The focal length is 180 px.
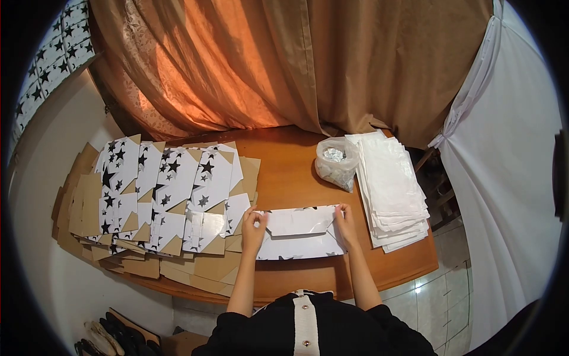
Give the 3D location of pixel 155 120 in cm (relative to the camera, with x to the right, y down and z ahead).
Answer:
(-69.2, -28.9, 72.6)

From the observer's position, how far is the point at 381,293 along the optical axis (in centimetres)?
97.1

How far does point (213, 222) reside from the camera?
56.8cm

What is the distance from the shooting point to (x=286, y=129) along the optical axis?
2.849ft

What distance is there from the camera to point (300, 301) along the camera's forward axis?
308 millimetres

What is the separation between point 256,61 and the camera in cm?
52.5

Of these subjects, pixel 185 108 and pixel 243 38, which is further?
pixel 185 108

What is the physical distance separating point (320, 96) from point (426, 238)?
0.751 metres

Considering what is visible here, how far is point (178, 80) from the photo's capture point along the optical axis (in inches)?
22.89

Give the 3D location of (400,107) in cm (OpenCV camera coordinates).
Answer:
(53.6, -32.8, 71.5)

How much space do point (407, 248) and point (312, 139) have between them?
619 millimetres

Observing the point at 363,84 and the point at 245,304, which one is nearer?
the point at 245,304

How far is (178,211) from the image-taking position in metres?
0.525

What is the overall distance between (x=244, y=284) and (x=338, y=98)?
0.713 metres

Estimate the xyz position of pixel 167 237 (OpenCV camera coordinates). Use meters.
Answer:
(-0.392, 0.199, 0.468)

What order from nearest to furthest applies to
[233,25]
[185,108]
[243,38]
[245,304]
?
[245,304]
[233,25]
[243,38]
[185,108]

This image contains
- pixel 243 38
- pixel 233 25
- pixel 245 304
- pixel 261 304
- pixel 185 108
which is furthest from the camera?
pixel 185 108

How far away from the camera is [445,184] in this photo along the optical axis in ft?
3.538

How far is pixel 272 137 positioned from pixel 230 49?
1.491 ft

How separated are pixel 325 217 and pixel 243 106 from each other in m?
0.521

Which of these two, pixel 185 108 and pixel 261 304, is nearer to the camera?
pixel 261 304

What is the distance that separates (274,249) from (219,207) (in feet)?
0.842

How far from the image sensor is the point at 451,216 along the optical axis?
1.031 m
